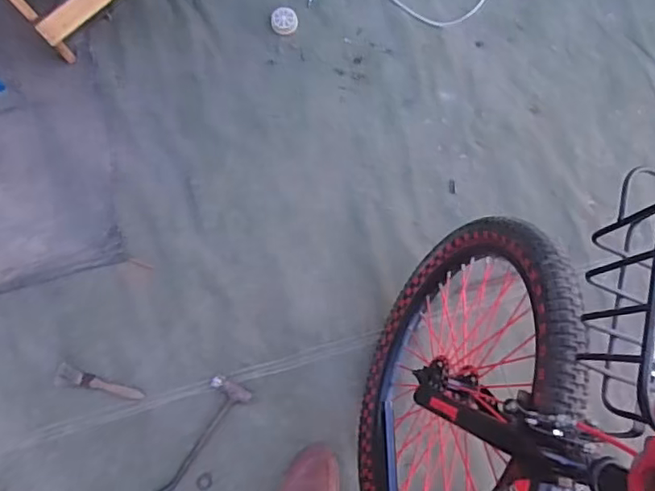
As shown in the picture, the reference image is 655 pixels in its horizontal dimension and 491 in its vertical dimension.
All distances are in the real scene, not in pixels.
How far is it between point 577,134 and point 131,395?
0.950 meters

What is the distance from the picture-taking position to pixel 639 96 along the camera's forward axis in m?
1.117

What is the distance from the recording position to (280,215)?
1076 mm

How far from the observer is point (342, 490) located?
1017 millimetres

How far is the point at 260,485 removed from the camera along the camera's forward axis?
3.395 ft

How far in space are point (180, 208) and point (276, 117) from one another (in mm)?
243

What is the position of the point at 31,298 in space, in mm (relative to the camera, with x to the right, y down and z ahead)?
(-508, 91, 1051)

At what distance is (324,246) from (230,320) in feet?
0.702

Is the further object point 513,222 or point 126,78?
point 126,78

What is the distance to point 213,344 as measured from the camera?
3.475 feet

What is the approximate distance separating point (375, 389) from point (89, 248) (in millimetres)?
560

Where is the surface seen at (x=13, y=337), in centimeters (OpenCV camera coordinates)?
(-53.3, 15.7, 104.1)

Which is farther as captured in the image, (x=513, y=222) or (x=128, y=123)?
(x=128, y=123)

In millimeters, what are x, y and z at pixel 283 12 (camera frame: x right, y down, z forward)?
(-82, -439, 1110)

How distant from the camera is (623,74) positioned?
1.125 m

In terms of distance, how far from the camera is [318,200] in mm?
1078

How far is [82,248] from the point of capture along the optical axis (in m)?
1.068

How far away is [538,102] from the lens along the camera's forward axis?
1111 millimetres

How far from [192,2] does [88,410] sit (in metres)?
0.760

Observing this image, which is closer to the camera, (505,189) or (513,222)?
(513,222)

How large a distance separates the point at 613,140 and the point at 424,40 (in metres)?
0.415
